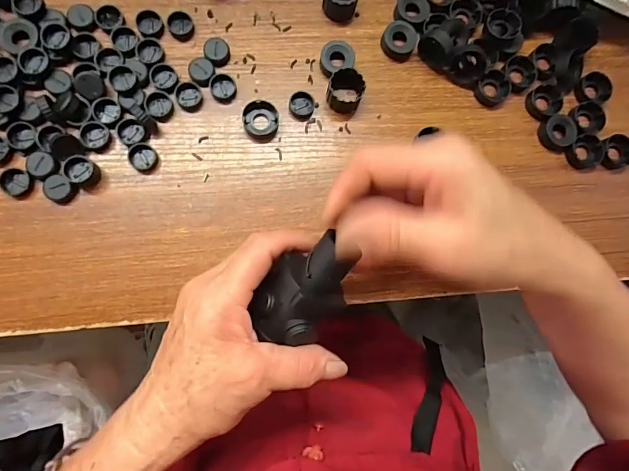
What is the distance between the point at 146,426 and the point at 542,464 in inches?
18.71

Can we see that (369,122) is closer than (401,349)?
Yes

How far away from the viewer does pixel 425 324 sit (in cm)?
88.9

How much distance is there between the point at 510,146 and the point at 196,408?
0.33 meters

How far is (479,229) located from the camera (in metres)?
0.19

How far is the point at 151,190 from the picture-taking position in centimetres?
30.7

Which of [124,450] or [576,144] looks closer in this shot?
[124,450]

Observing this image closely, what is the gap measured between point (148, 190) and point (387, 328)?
0.32 metres

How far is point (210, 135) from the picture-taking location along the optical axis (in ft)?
1.04

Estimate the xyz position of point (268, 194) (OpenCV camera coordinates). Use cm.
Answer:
(-3.9, -3.4, 31.8)

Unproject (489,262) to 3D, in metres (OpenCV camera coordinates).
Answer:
(0.087, 0.014, 0.189)

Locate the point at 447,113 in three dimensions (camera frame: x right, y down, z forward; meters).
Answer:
(0.121, -0.111, 0.345)

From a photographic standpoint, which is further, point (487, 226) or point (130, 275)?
point (130, 275)

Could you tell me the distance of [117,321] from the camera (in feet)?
0.96

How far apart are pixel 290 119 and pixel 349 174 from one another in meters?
0.14

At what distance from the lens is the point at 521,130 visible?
0.35m

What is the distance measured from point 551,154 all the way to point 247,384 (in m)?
0.33

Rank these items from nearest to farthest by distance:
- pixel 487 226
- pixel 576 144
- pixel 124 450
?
pixel 487 226 < pixel 124 450 < pixel 576 144

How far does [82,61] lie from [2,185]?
115 millimetres

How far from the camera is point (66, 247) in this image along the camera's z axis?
29.4cm

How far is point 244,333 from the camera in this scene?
8.19 inches

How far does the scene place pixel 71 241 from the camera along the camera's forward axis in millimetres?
295

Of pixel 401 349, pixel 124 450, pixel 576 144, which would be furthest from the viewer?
pixel 401 349
